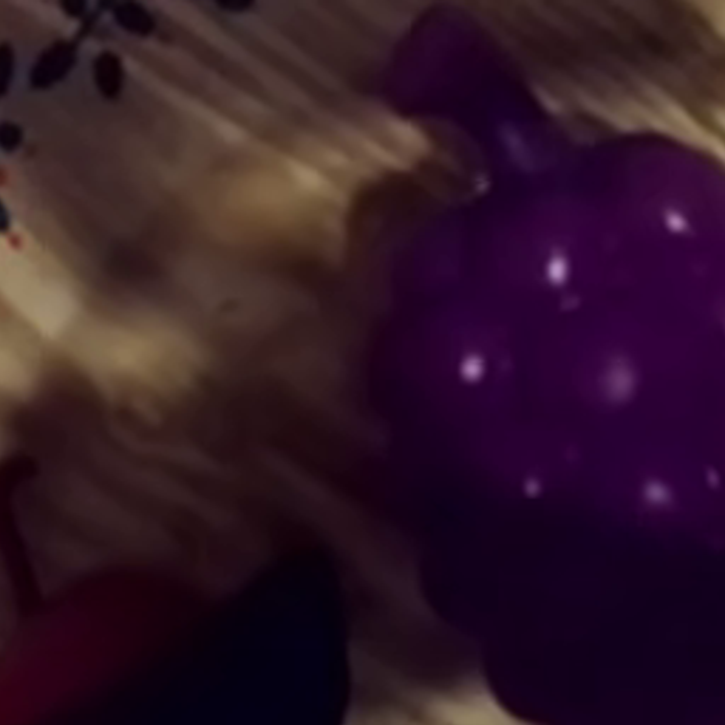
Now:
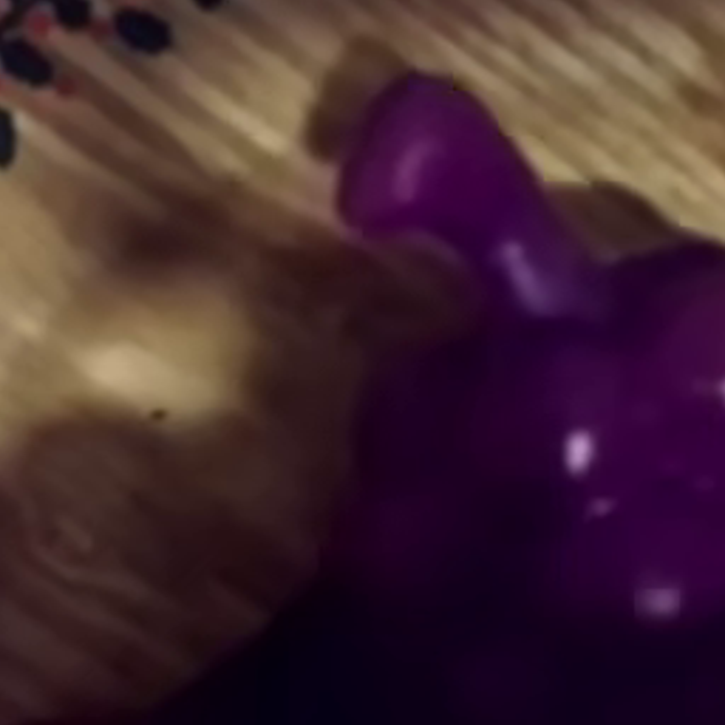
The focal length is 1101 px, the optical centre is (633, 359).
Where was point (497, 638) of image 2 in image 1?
[514, 405]
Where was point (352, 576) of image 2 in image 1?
[400, 377]
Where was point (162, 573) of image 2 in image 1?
[223, 444]
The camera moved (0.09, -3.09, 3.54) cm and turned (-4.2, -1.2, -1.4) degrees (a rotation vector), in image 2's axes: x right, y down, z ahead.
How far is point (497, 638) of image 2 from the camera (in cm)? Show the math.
In image 1: (514, 405)
Lens distortion: too large to triangulate
Depth by eye ~ 10.1 cm
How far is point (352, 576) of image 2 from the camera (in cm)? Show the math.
In image 1: (400, 377)
Lens distortion: too large to triangulate
Depth by eye ~ 10.9 cm
